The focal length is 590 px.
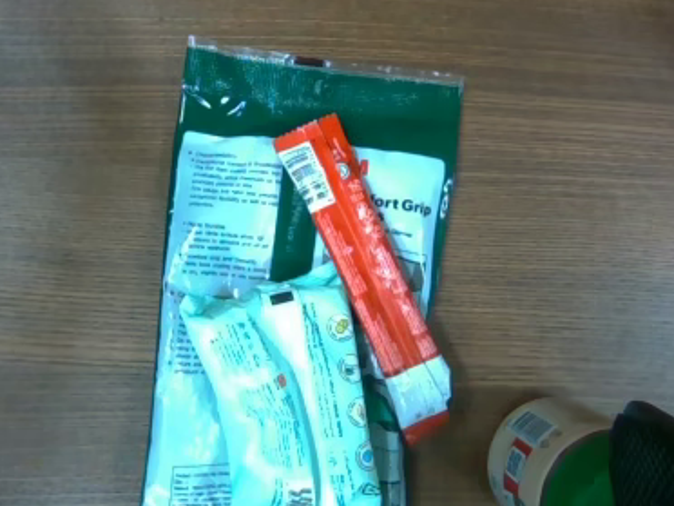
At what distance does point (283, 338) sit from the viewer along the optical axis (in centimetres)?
25.9

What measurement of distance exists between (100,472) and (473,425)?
7.40 inches

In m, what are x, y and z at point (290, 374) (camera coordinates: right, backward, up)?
(-0.020, -0.257, -0.052)

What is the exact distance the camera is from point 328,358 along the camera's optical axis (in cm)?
26.3

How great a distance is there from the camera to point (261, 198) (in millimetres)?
279

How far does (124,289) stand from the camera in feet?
0.939

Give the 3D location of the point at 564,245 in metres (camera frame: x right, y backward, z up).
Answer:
(0.119, -0.315, 0.004)

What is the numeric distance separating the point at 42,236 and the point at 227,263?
3.69 inches

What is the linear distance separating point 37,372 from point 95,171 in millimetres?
102

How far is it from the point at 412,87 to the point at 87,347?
0.676 feet

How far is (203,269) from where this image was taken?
0.906 feet

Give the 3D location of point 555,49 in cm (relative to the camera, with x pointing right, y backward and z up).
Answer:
(11.6, -31.5, 10.8)

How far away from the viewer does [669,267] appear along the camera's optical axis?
1.058 ft

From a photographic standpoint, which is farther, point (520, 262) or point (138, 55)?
point (520, 262)

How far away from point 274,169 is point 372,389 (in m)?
0.112

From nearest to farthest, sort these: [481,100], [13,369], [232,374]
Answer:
1. [232,374]
2. [13,369]
3. [481,100]

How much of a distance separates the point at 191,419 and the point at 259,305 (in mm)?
63

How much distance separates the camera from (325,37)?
0.299 metres

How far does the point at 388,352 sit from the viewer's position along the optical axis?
27.1cm

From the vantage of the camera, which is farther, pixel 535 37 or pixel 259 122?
pixel 535 37

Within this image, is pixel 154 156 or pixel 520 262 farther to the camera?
pixel 520 262

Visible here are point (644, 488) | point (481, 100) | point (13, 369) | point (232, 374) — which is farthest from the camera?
point (481, 100)

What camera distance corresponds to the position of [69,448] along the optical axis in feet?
0.926
